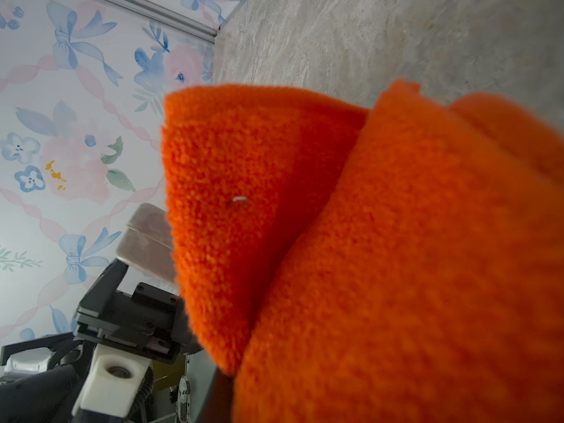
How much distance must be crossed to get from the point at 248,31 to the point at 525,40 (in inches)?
20.61

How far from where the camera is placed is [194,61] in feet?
2.49

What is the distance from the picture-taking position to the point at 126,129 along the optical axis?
0.67m

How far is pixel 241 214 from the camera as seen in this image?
6.3 cm

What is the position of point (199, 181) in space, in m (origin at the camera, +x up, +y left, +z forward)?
(0.007, 0.022, 0.058)

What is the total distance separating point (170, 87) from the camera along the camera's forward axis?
729mm

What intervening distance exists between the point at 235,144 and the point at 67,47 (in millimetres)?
846

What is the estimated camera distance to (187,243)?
6.0cm

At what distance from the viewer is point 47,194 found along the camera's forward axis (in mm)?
565

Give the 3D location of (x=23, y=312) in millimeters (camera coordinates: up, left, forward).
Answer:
(-263, 719, 572)

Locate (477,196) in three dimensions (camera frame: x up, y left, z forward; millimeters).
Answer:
(3, -40, 55)

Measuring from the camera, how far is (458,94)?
9.76 inches

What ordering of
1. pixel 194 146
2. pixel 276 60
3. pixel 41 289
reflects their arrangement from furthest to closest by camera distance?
pixel 41 289, pixel 276 60, pixel 194 146

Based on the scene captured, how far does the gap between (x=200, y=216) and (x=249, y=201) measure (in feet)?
0.04

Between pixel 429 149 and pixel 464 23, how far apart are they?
276 millimetres

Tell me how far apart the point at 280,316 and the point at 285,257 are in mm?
15

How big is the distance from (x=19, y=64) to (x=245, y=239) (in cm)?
85.5

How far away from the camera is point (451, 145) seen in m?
0.06

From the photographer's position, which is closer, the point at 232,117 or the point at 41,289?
the point at 232,117

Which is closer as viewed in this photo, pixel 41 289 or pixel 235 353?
pixel 235 353

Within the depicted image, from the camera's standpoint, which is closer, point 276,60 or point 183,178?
point 183,178

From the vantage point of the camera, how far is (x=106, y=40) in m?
0.61

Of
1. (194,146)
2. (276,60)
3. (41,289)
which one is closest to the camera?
(194,146)
